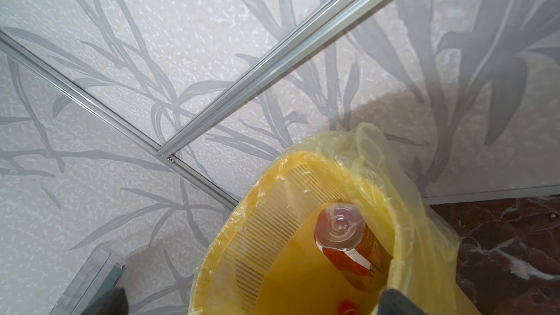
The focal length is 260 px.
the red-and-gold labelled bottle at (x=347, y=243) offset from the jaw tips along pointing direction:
18 centimeters
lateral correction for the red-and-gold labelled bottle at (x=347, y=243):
right
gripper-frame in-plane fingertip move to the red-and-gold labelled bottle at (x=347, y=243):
right 13 centimeters / down 16 centimeters
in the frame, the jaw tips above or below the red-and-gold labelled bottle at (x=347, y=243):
below
